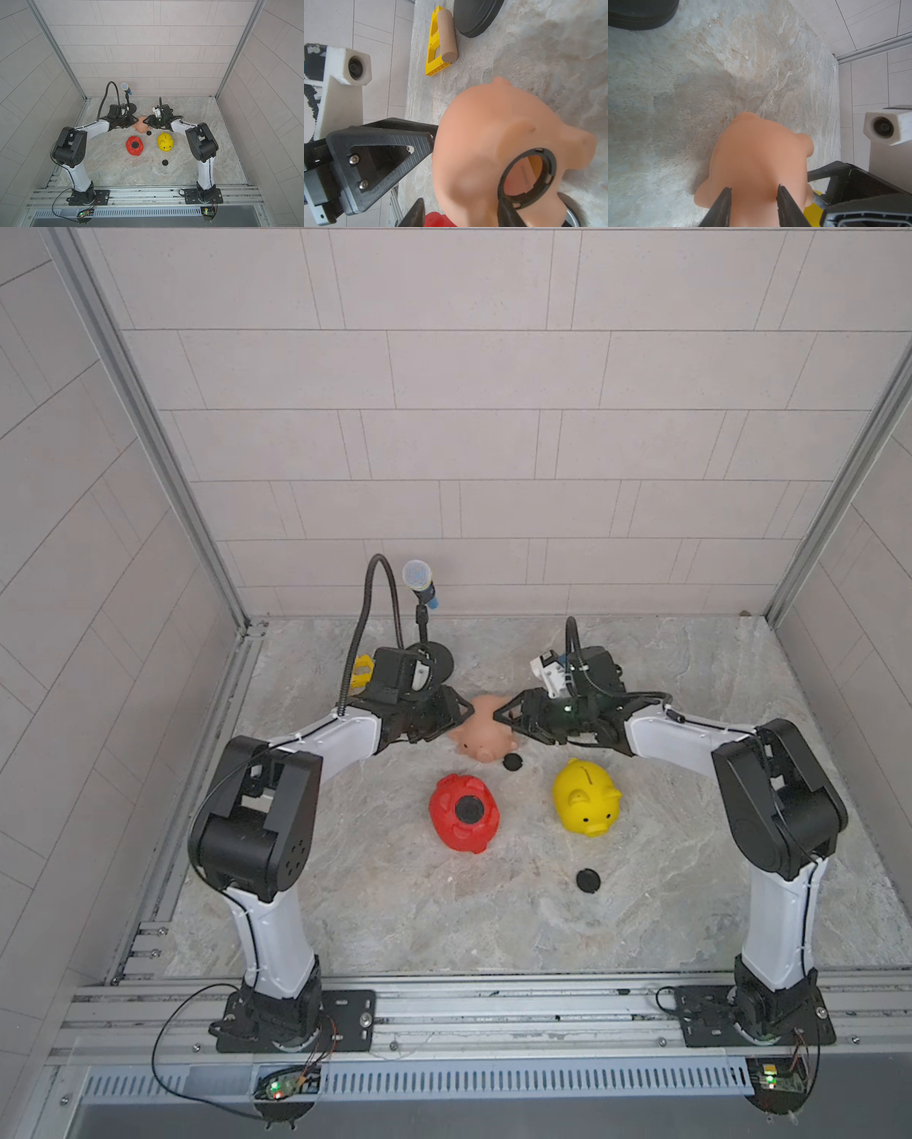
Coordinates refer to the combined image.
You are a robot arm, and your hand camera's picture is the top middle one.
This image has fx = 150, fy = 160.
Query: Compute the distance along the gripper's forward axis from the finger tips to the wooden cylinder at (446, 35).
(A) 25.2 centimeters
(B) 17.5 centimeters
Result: A
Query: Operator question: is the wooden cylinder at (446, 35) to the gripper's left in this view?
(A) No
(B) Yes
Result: B
